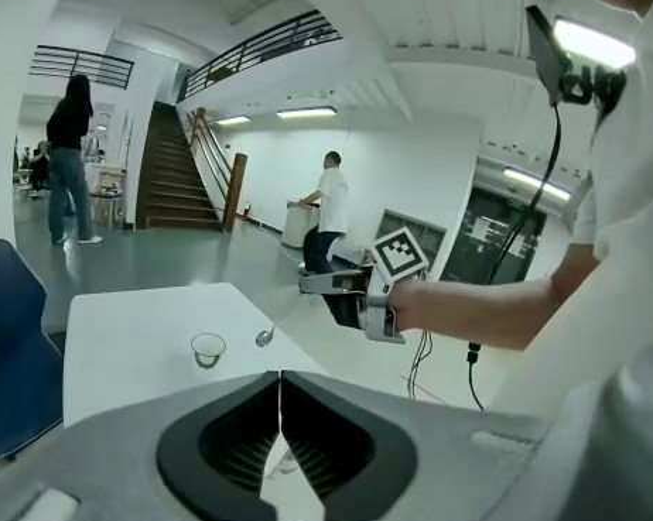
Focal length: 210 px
the depth at pixel (283, 277)? Tell me briefly.
Depth: 2.31 m.
the depth at pixel (390, 273)? Tell me briefly.
Depth: 0.30 m.
the depth at pixel (414, 178)? Tell me briefly.
Depth: 2.94 m.
the depth at pixel (461, 146)? Tell me briefly.
Depth: 2.59 m.
